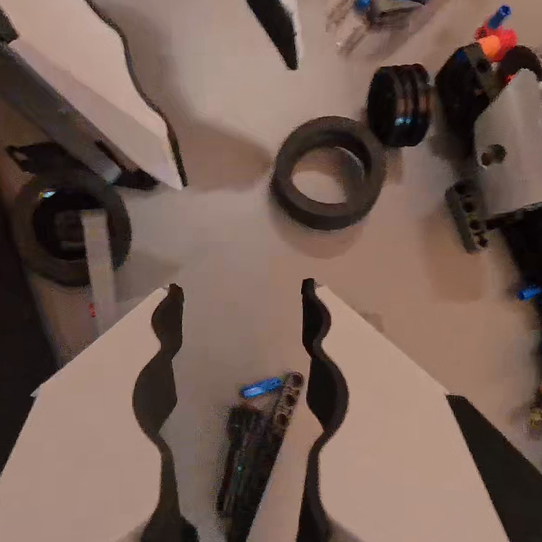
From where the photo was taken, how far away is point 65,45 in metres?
0.133

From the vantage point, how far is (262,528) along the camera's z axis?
0.191m

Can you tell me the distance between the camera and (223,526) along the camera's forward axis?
18.5 centimetres

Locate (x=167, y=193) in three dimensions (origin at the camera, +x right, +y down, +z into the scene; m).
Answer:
(-0.043, -0.029, 0.214)

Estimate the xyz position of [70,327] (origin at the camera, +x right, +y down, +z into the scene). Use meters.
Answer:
(-0.079, 0.024, 0.196)

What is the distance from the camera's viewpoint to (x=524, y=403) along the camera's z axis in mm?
220

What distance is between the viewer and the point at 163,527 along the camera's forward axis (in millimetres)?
66

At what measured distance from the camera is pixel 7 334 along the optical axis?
172 millimetres

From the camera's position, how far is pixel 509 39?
223 mm

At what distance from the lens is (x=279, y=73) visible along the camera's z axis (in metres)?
0.233

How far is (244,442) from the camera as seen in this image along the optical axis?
0.620ft
